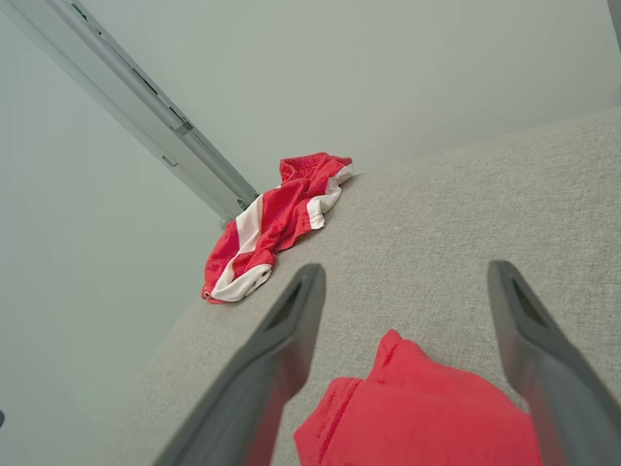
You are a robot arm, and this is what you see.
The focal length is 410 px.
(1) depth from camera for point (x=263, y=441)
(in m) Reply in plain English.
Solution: The range from the camera to point (x=263, y=441) is 0.071 metres.
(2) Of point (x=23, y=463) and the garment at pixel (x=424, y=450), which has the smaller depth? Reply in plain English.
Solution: When point (x=23, y=463) and the garment at pixel (x=424, y=450) are compared by distance to the camera, the closer is the garment at pixel (x=424, y=450).
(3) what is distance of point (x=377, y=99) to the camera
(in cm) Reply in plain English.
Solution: The camera sees point (x=377, y=99) at a depth of 77.1 centimetres.
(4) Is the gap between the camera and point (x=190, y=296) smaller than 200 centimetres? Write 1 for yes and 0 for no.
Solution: 1
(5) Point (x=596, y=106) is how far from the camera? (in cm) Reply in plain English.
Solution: Point (x=596, y=106) is at a depth of 54.9 centimetres.
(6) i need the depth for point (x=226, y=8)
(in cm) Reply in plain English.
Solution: In camera coordinates, point (x=226, y=8) has a depth of 81.4 centimetres.
